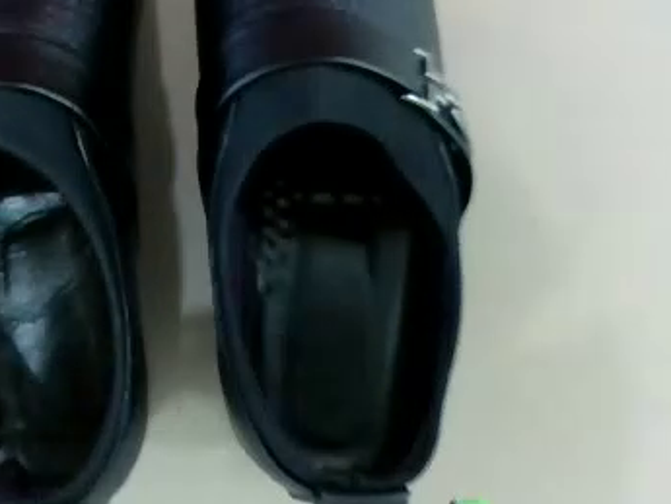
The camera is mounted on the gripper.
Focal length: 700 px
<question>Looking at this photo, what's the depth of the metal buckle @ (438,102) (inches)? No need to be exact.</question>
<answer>About 8 inches</answer>
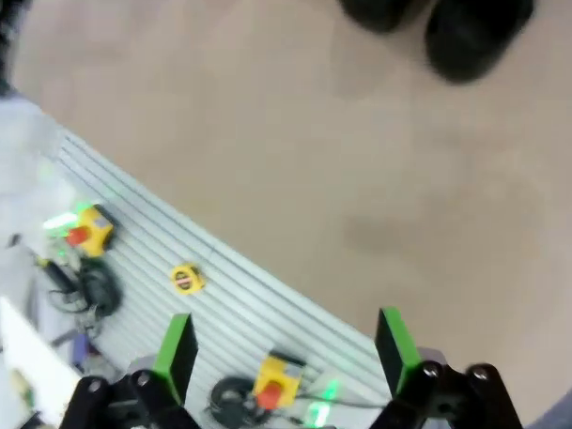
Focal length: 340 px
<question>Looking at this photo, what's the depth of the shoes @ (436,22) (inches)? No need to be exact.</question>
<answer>About 9 inches</answer>
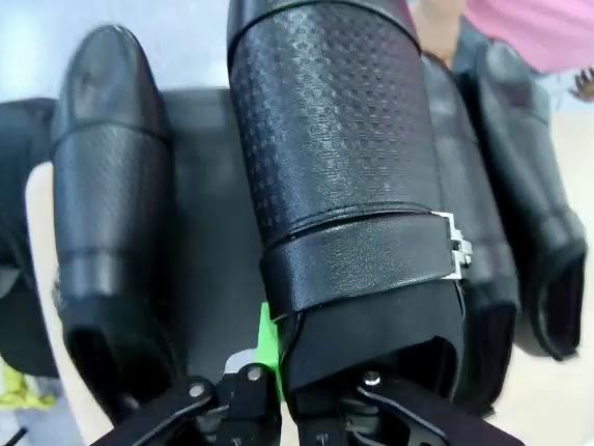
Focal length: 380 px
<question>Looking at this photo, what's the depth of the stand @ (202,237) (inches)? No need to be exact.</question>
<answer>About 11 inches</answer>
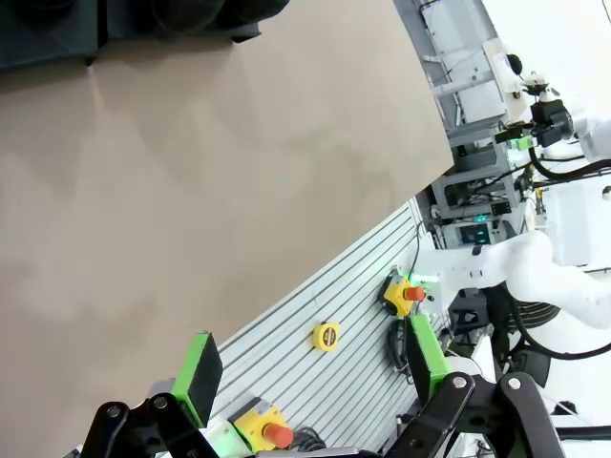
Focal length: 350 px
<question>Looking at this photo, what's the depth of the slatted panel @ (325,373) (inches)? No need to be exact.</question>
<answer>About 28 inches</answer>
